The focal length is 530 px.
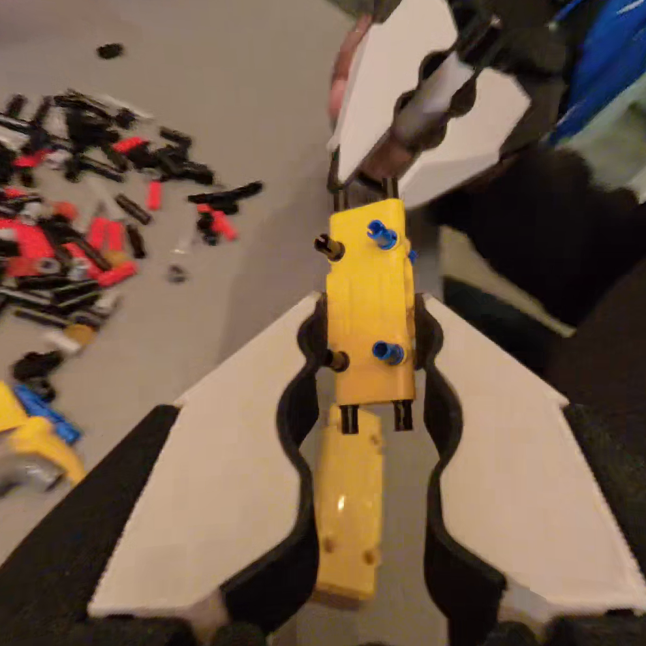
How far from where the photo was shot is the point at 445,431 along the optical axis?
10.1cm

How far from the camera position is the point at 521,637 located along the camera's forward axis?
5.5 cm

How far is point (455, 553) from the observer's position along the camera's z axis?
0.218 feet

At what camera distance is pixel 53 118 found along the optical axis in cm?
24.2

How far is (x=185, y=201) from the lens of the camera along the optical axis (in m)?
0.26

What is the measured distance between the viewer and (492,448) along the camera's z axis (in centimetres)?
8.2

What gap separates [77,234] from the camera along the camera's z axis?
0.21 meters

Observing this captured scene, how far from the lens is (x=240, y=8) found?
16.88 inches

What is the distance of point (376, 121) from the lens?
179 mm
